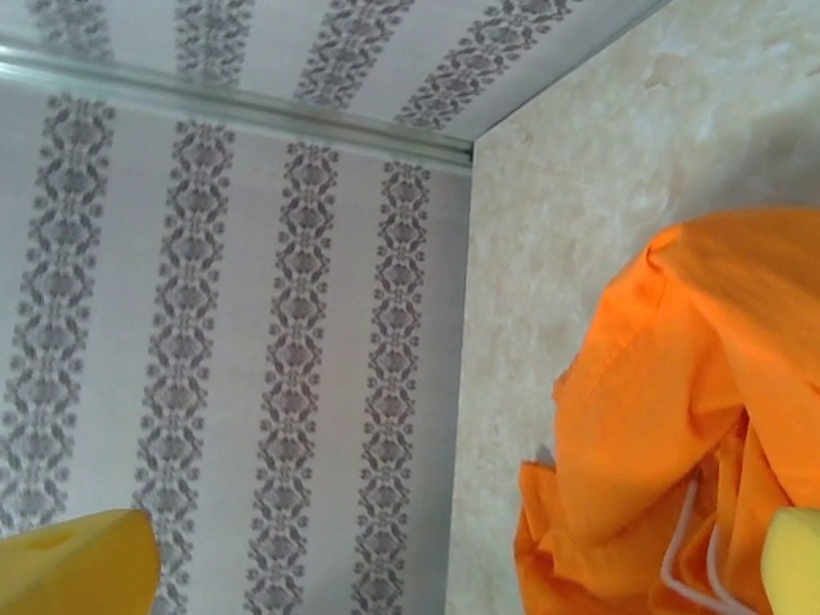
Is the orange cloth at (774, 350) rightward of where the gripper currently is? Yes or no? yes
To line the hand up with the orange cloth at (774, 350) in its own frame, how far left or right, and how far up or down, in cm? right 13.8 cm / down 6.2 cm
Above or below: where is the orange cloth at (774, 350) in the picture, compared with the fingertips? above
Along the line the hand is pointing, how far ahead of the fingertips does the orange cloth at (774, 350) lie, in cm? 16.4 cm
